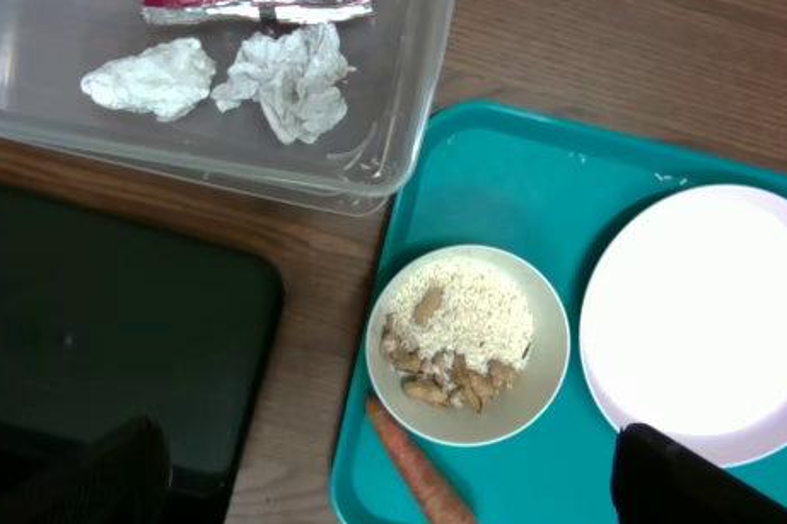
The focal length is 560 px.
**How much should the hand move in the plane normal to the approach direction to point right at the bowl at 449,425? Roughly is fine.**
4 centimetres right, then 17 centimetres down.

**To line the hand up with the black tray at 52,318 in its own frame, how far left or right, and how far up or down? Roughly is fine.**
22 centimetres left, then 12 centimetres down.

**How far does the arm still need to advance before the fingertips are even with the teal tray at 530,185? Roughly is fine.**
27 centimetres.

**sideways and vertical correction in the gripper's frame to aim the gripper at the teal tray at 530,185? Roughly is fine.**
9 centimetres right, then 5 centimetres down.

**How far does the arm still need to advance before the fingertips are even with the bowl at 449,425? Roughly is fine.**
19 centimetres.

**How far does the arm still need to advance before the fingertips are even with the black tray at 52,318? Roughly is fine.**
23 centimetres.

